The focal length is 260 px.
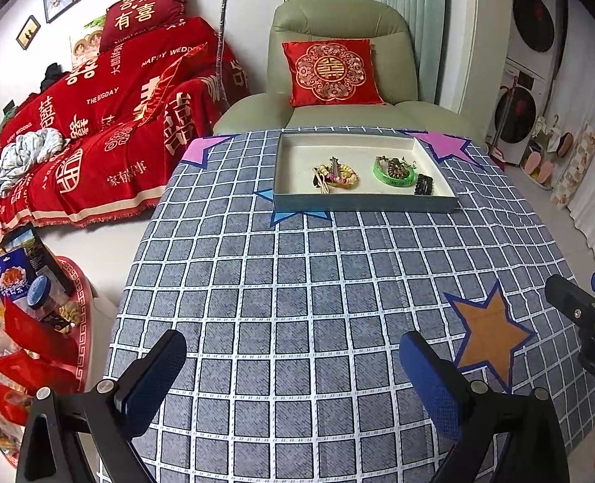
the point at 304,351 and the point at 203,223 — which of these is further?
the point at 203,223

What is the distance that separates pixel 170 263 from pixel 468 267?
411 millimetres

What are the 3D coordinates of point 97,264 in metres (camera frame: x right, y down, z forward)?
(-1.040, 0.101, 1.037)

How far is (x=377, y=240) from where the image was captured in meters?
0.332

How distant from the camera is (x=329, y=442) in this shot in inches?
7.01

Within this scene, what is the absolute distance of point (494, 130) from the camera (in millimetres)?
1209

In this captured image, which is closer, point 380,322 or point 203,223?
point 380,322

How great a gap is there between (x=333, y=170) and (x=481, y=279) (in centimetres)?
28.5

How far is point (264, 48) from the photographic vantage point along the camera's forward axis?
1306 mm

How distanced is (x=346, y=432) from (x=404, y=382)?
76 mm

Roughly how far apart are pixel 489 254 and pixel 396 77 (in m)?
1.117

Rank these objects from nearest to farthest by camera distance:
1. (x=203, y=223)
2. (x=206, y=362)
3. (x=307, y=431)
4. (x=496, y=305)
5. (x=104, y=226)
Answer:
(x=307, y=431)
(x=206, y=362)
(x=496, y=305)
(x=203, y=223)
(x=104, y=226)

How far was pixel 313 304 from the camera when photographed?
10.85 inches

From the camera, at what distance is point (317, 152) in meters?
0.484

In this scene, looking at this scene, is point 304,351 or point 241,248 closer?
point 304,351

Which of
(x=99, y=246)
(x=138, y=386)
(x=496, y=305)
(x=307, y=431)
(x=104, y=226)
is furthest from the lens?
(x=104, y=226)

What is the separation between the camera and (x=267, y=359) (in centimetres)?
23.5

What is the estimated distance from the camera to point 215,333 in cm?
25.4

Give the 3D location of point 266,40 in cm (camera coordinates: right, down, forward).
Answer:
(-18.5, -129.9, 126.5)

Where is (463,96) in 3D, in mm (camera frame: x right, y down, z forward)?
(846, -759, 949)

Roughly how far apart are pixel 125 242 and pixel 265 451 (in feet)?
4.248

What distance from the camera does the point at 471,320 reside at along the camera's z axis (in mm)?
247

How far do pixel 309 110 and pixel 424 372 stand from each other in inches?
41.27
